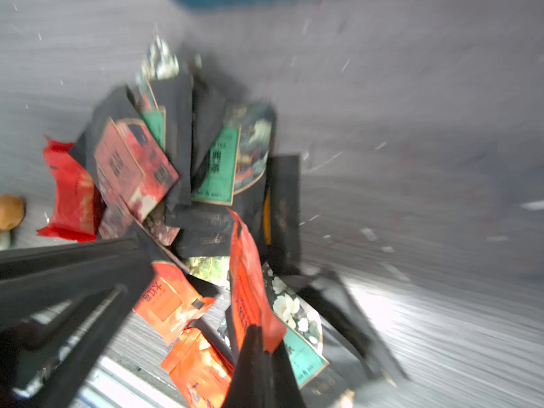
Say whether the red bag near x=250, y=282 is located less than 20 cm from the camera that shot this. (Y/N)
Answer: Y
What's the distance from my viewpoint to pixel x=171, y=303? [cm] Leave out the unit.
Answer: 18.2
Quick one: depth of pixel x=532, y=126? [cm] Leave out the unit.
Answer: 11.7
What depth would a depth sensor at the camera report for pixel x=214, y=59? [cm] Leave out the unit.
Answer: 17.4
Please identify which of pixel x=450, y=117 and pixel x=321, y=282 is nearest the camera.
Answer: pixel x=450, y=117
